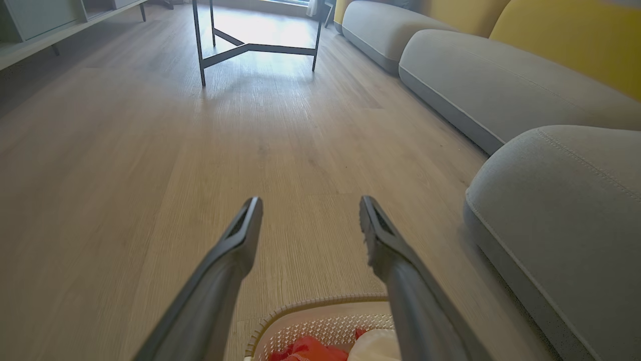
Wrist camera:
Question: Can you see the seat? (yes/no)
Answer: Yes

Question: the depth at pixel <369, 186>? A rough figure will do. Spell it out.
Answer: Seven hundred eighty-nine millimetres

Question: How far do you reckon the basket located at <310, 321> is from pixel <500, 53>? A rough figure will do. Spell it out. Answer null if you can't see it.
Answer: One thousand three hundred one millimetres

